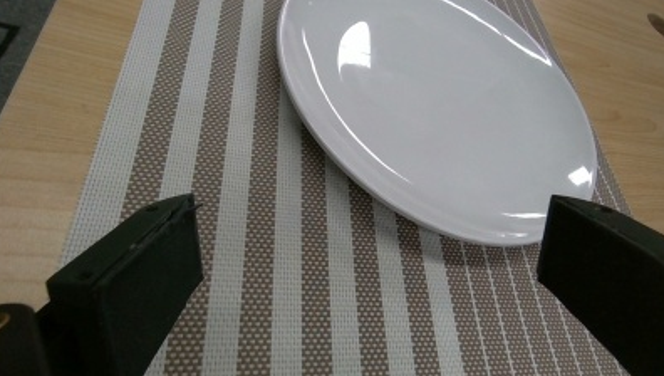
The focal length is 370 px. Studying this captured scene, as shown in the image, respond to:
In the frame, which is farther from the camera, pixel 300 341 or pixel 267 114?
pixel 267 114

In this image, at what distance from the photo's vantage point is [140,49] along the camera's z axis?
0.169 metres

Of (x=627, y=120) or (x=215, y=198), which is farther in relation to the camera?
(x=627, y=120)

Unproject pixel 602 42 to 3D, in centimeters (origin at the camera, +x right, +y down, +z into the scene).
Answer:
(25.8, -13.9, 34.1)

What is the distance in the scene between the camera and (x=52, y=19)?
0.531 feet

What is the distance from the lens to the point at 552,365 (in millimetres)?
161

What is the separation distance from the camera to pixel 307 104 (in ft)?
0.533

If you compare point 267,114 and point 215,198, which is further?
point 267,114

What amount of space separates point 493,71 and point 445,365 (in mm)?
194

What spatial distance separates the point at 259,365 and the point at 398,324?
2.23 inches

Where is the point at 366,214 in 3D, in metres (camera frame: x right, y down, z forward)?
(0.016, 0.012, 0.166)

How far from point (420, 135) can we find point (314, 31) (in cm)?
8.4

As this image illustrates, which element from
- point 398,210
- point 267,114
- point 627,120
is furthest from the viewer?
point 627,120

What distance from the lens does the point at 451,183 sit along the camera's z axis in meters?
0.187

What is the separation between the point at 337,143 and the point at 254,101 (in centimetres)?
4.8

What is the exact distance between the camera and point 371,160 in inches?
6.97

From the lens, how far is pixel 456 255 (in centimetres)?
17.1

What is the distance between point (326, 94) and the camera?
0.190m

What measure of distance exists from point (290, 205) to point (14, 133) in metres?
0.106

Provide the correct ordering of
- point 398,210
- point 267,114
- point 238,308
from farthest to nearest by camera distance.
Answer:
point 267,114
point 398,210
point 238,308

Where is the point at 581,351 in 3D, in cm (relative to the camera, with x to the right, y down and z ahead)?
(11.8, 7.7, 16.9)

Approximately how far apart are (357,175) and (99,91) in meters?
0.114

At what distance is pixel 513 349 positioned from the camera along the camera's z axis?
0.158 m
